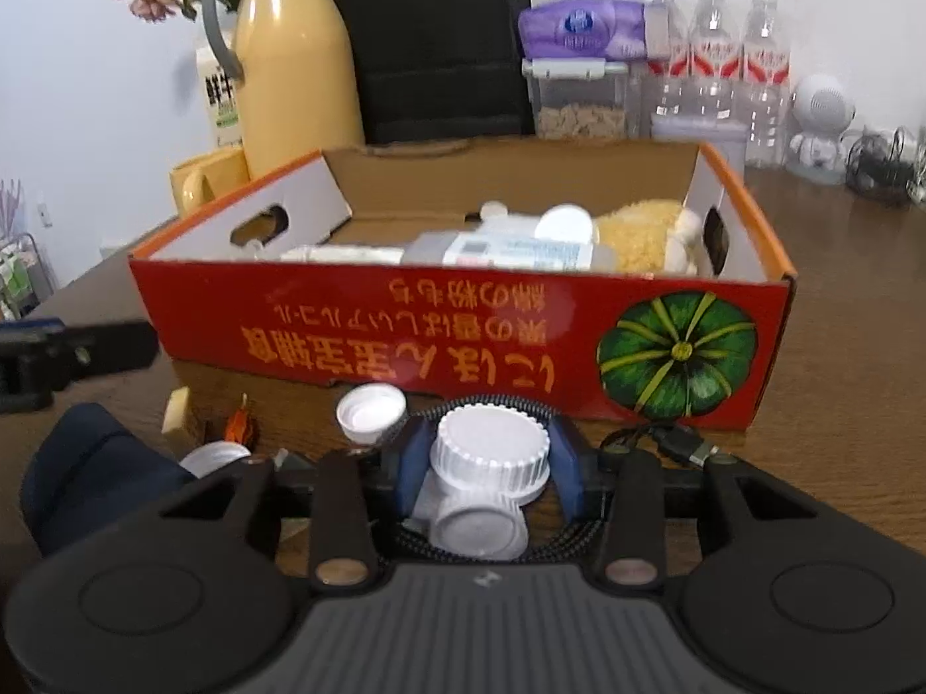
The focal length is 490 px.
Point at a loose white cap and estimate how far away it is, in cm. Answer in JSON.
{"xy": [370, 412], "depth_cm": 20.3}
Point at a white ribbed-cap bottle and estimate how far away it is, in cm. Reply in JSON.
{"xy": [491, 452], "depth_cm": 12.6}
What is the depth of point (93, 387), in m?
0.25
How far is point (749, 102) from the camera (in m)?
0.49
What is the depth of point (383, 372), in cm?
21.4
